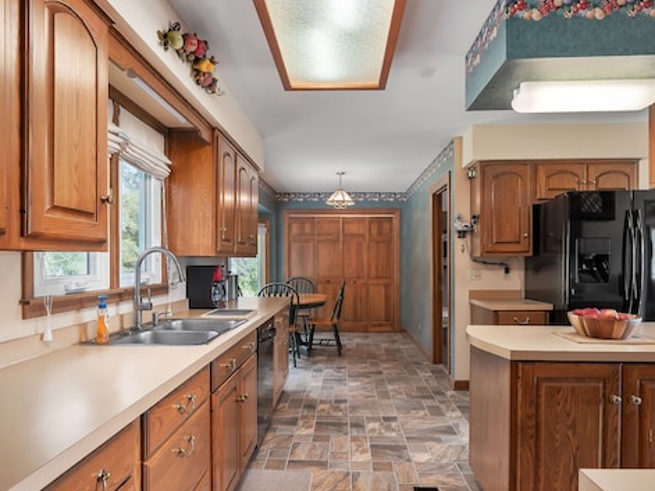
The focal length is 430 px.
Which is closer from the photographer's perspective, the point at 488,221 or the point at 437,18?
the point at 437,18

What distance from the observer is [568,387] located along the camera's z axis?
68.6 inches

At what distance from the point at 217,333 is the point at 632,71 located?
2528mm

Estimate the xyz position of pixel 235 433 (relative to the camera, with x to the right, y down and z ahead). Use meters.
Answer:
(-0.46, 0.95, 2.14)

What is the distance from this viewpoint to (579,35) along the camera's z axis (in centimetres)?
203

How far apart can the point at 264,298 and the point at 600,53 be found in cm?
333

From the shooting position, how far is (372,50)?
7.54 ft

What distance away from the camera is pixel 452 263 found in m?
4.28

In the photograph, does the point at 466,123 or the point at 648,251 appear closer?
the point at 648,251

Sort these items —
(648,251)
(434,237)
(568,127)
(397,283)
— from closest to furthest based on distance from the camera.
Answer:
1. (648,251)
2. (568,127)
3. (434,237)
4. (397,283)

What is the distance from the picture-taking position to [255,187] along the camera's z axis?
4.24m

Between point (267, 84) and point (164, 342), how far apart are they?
1.88 m

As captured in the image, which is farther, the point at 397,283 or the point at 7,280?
the point at 397,283

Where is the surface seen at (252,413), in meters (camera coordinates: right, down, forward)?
(-0.44, 1.01, 2.54)

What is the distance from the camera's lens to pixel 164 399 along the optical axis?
1.31 metres

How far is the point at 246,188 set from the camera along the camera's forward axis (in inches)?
152

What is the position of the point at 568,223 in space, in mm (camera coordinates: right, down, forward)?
(1869, -171, 3197)

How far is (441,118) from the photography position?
373cm

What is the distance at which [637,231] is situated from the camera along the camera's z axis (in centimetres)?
309

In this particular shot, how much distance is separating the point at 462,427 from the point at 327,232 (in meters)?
4.88

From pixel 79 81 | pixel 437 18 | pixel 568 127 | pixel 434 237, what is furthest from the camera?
pixel 434 237

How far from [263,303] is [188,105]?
5.87 ft

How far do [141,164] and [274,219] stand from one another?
5097 millimetres
